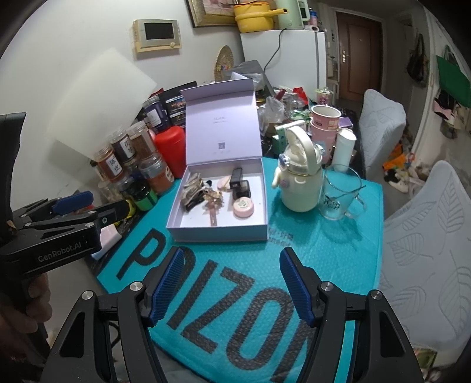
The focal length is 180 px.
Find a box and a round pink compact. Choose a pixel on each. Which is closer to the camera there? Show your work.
Box: at (223, 133), depth ~ 49.9 cm
Round pink compact: at (244, 208), depth ~ 42.1 cm
Comparison: 42.1 < 49.9
Closer: round pink compact
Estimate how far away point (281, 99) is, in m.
0.688
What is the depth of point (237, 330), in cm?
26.8
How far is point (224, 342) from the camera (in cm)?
25.4
